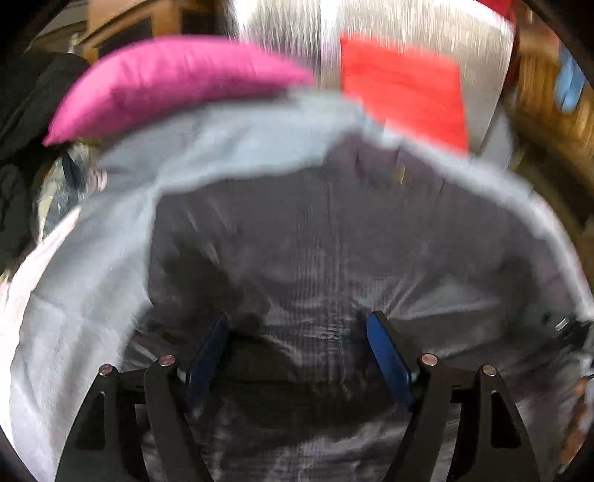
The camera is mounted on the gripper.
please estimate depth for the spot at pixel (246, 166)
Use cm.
About 28.3 centimetres.
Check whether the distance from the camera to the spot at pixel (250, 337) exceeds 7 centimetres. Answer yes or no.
Yes.
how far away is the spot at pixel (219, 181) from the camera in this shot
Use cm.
About 22.8 centimetres.
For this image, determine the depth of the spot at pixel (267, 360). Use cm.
About 10.9 centimetres.
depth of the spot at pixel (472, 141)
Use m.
About 0.607 metres.
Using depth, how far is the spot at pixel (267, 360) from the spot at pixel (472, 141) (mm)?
About 986 millimetres.
